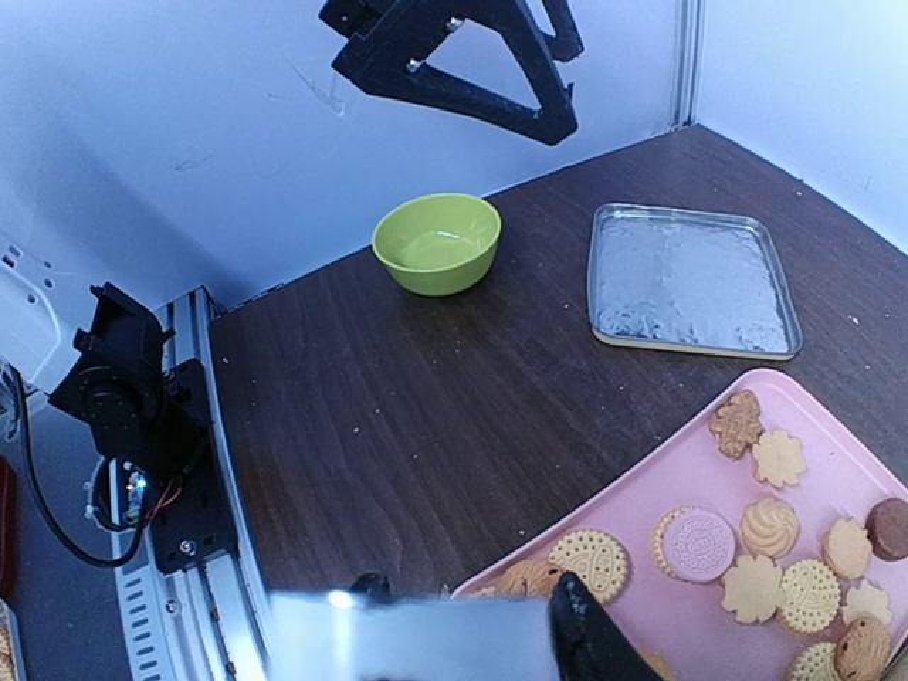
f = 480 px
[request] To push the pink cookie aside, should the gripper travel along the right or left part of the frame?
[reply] right
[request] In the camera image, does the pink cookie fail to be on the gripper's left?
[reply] yes
